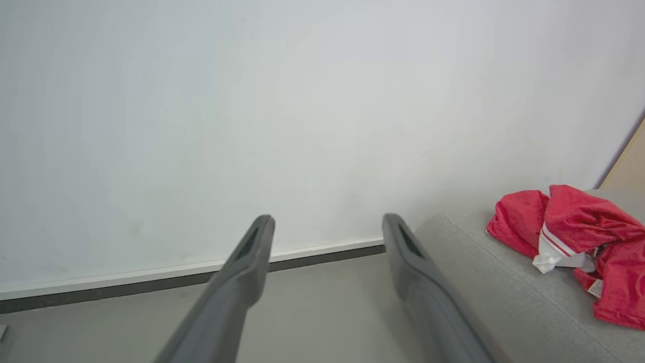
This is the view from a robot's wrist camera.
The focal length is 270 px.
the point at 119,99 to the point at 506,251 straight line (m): 0.747
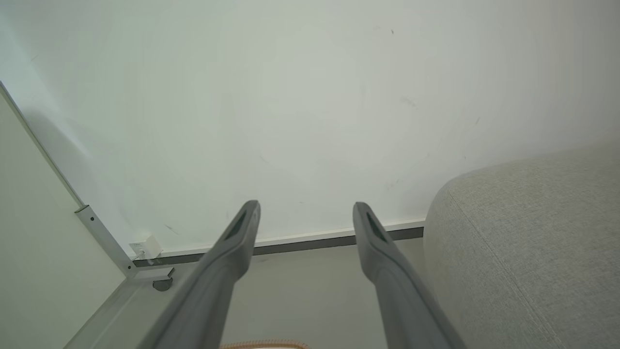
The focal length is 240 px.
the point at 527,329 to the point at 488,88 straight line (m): 0.540
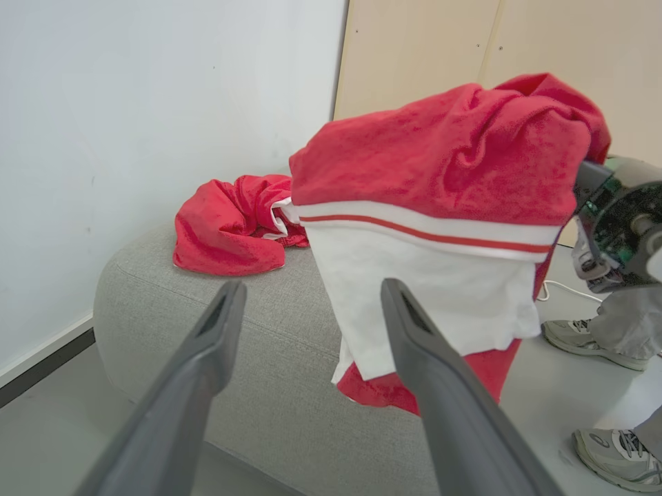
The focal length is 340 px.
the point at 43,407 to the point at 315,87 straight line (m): 1.370
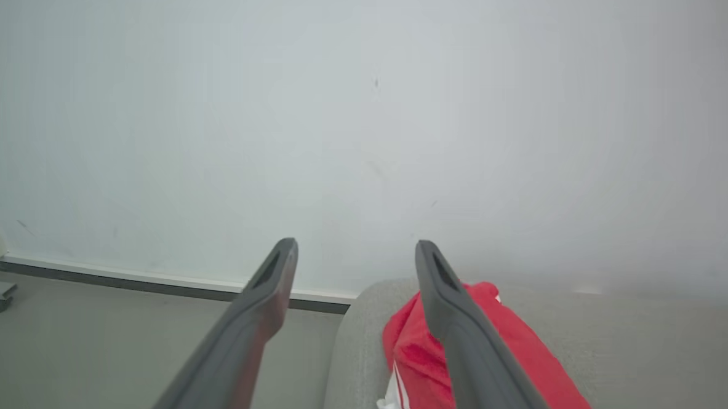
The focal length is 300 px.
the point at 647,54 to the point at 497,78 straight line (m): 0.246
